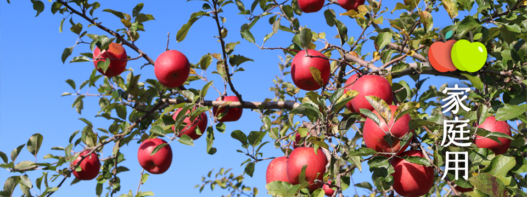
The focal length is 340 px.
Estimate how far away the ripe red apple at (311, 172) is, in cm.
183.0
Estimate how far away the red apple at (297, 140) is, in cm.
256.1
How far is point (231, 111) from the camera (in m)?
2.850
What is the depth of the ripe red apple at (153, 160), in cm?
268.2
